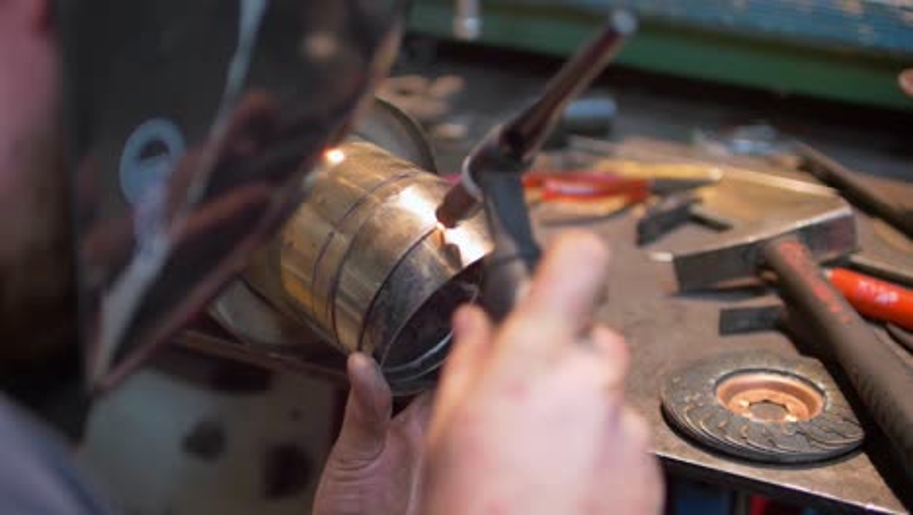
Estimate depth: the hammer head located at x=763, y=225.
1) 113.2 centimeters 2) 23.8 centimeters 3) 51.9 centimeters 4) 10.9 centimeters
1
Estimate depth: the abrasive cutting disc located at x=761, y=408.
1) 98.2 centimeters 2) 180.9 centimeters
1
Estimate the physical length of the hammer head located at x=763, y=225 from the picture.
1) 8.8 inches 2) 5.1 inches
2
